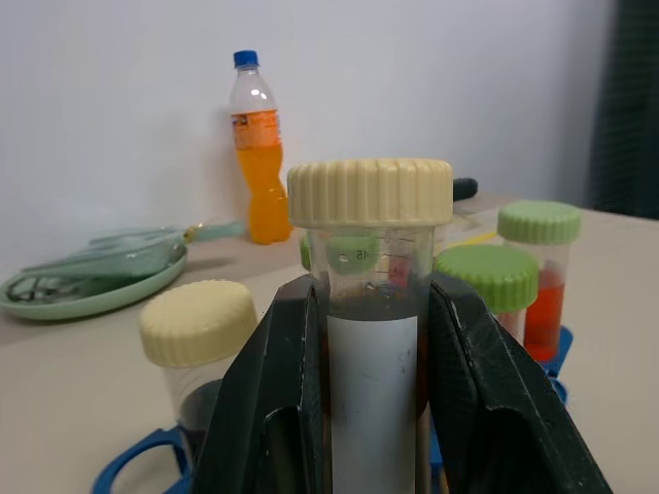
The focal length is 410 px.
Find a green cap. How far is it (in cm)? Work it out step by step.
Pixel: (501, 273)
Endpoints: (461, 246), (533, 300)
Size in pixels = √((533 - 461)² + (300 - 246)²) = 90 px
Real size ≈ 3.1 cm
Depth = focal length × real size / size in pixels = 410 × 3.1 / 90 = 14.1 cm
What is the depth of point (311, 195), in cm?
7.5
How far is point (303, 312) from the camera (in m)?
0.078
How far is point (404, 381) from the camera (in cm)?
7.9
